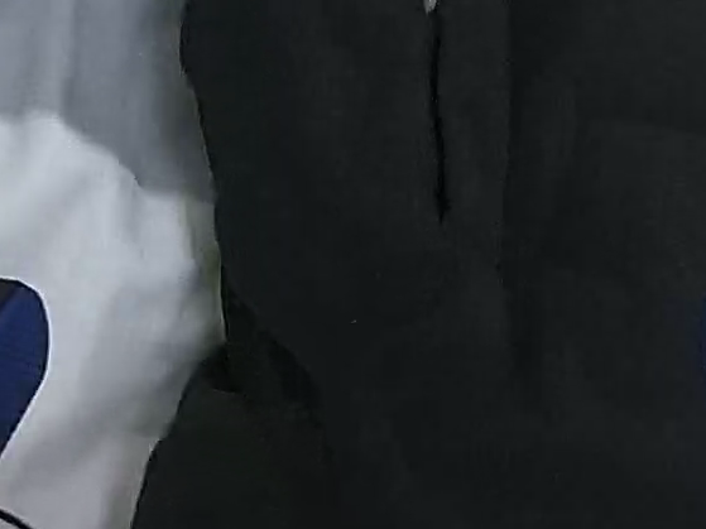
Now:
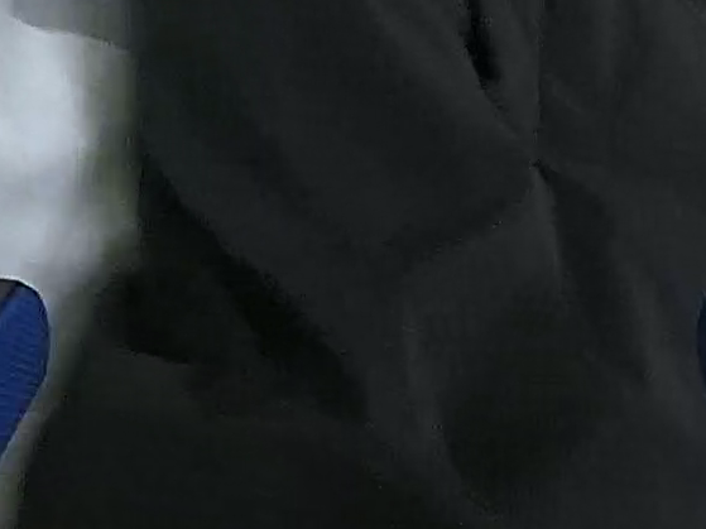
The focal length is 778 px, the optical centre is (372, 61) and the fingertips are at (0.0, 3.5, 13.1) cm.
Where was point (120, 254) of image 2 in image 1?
[215, 336]
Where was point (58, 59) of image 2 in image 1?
[169, 212]
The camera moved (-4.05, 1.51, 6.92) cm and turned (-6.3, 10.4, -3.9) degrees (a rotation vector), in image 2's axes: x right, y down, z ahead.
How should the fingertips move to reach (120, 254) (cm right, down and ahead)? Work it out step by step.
Same point in image 1: (215, 336)
Lens distortion: noticeable, but triangulation still works here
Without the rotation = (215, 336) rotated by (6.3, -10.4, 3.9) degrees = (52, 239)
Disparity in x = 52 - 120 = -68 px
Pixels from centre = 52 - 372 = -320 px
Depth = (focal length × move right - pixels from centre × move ahead) / disparity = (778 × (-4.05) - (-320) × 6.92) / (-68) = (-3150.9 - (-2214.4)) / (-68) = -936.5 / (-68) = 13.8 cm
Right of the camera ≈ -4.7 cm
Down from the camera ≈ 3.6 cm
Offset = (right, down, depth) - fingertips = (-4.7, 3.6, 13.8) - (0.0, 3.5, 13.1) = (-4.7, 0.1, 0.7) cm
Would the fingertips close on that exact spot? maybe
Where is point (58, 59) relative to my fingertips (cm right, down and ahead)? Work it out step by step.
Same point in image 1: (169, 212)
Lens distortion: too large to triangulate
Depth ≈ 12.5 cm
Right of the camera ≈ -5.3 cm
Down from the camera ≈ 0.0 cm
Offset = (right, down, depth) - fingertips = (-5.3, 0.0, 12.5) - (0.0, 3.5, 13.1) = (-5.3, -3.5, -0.6) cm
Would the fingertips close on that exact spot? no
